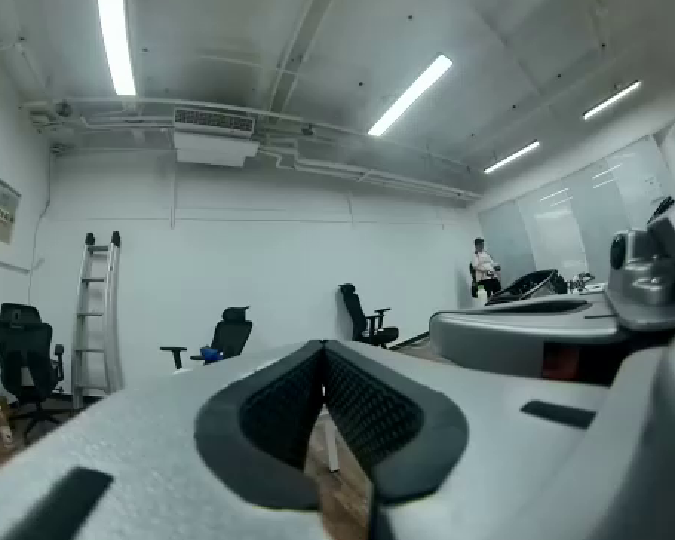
Q: Estimate, in the real 3D scene, the distance from the point at <261, 232> to the point at <389, 337>.
a: 0.67 meters
b: 0.37 meters
c: 1.24 meters
d: 2.27 meters
A: d
Q: What depth would a depth sensor at the camera report for the point at <220, 122>?
a: 1.98 meters
b: 4.03 meters
A: a
Q: Taking the point at <144, 258> as the closer one, how much farther is the point at <261, 232>?
a: 0.79 meters
b: 0.48 meters
A: a
